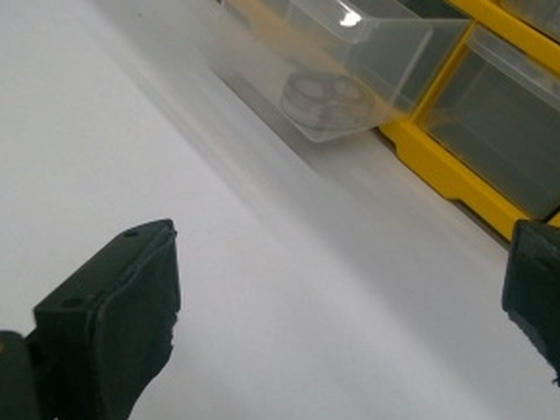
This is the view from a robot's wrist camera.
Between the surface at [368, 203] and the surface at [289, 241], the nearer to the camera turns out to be the surface at [289, 241].
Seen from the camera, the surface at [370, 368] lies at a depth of 17.7 cm.
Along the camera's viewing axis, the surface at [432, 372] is 18.6 cm out.
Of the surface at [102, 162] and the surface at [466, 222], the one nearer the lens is the surface at [102, 162].
